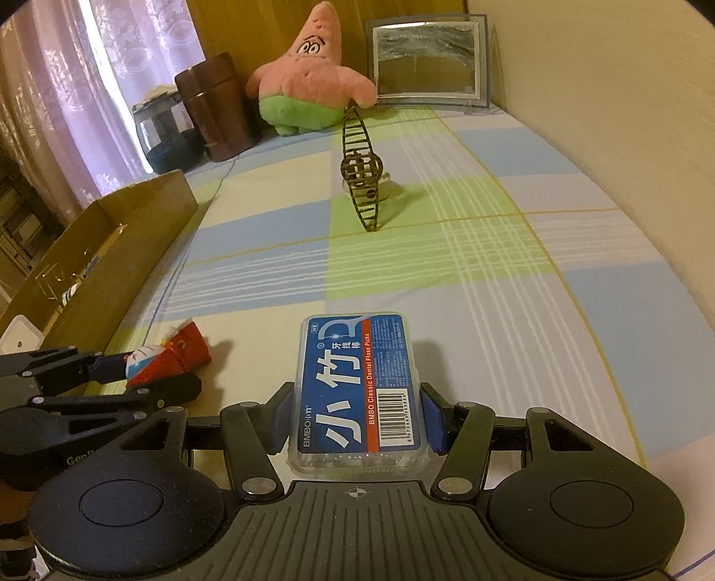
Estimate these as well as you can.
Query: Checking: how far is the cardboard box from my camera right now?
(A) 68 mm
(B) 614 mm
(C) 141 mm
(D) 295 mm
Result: D
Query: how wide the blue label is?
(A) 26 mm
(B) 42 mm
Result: B
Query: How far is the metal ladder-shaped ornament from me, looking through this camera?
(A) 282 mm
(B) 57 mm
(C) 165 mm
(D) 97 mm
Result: A
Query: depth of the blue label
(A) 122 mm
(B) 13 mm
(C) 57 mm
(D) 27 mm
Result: A
